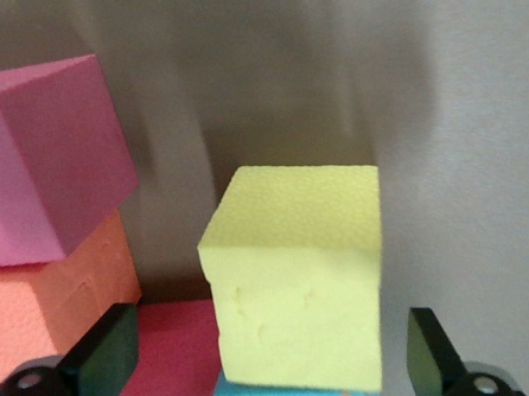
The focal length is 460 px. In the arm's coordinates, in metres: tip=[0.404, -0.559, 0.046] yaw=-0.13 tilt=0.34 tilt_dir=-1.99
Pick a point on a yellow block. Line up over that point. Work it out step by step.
Yellow block: pixel (295, 275)
Where the gripper would land: (273, 330)
Gap right in the picture ≈ 0.009 m
Gap up in the picture ≈ 0.029 m
Picture right, in the arm's axes = (cos(yaw), sin(yaw)) = (cos(-0.13), sin(-0.13)) = (0.992, -0.130)
Picture up, in the arm's axes = (-sin(yaw), cos(yaw)) = (0.130, 0.992)
Move = gap right * picture right + gap up * picture up = 0.009 * (0.992, -0.130) + 0.029 * (0.130, 0.992) = (0.013, 0.028) m
Target = tip + move = (0.404, -0.559) + (0.013, 0.028) = (0.417, -0.531) m
Distance to move = sqrt(0.013^2 + 0.028^2) = 0.031 m
Lined up before moving (within 0.02 m)? 0.031 >= 0.02, so no
